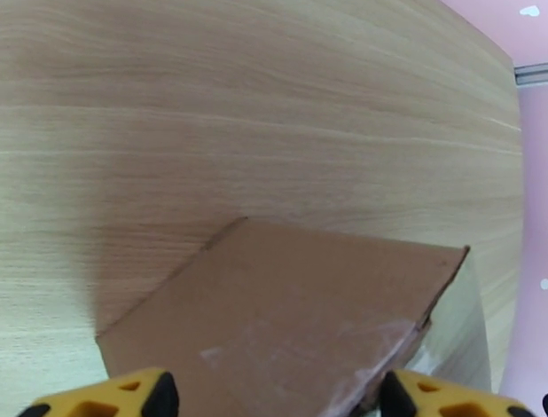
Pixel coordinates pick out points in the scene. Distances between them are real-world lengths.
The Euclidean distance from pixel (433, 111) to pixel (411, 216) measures 0.127m.
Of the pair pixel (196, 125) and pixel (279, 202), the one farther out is pixel (279, 202).
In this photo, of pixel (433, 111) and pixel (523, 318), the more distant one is pixel (523, 318).
